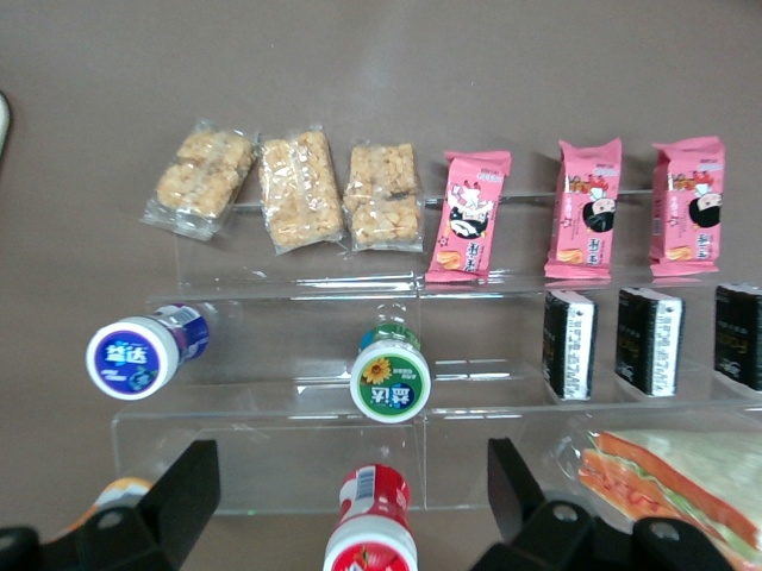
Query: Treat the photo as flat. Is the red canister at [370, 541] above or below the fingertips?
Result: In the photo, the red canister at [370, 541] is below the fingertips.
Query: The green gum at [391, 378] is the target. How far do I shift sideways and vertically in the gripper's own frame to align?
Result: To center the green gum at [391, 378] on the tool axis, the gripper moves 1.2cm to the right and 2.9cm down.
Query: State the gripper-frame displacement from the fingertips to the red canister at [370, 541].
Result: Looks like 0.1cm to the right, 10.3cm down and 8.9cm forward.
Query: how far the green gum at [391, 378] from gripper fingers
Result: Approximately 15.7cm.
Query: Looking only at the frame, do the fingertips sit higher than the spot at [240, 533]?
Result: Yes.
